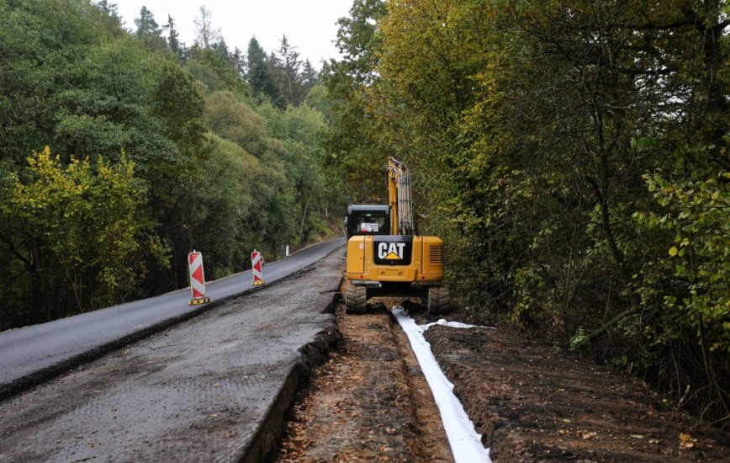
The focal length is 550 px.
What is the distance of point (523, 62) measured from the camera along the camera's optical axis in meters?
8.30

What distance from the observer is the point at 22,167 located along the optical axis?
835 inches

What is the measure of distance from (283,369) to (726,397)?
505 centimetres

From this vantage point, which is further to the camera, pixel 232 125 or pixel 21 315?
pixel 232 125

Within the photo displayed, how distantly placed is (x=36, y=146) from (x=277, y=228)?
3029 cm

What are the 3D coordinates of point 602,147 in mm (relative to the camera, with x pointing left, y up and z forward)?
(-2852, 1004, 6637)

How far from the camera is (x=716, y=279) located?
4.10 m

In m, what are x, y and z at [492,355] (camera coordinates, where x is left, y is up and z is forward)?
(-1.70, -1.66, 7.38)

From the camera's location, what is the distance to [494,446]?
4.45m

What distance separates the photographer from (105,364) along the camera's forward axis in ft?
24.2

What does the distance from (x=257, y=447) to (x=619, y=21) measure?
6.30 metres

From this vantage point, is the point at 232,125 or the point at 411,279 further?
the point at 232,125

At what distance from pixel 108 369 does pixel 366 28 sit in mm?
25720

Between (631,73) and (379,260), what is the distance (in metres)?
6.08

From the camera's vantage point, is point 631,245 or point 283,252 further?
point 283,252

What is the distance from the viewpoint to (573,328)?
27.6ft

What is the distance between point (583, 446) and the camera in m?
4.18

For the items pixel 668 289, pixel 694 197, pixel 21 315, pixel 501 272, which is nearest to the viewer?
pixel 694 197

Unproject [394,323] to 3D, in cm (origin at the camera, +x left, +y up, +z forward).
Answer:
(-60, -191, 1145)

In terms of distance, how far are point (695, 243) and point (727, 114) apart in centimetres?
252

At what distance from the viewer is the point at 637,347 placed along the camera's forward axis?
704cm

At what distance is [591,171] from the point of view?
23.1 ft

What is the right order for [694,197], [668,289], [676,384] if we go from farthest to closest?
[676,384] > [668,289] > [694,197]
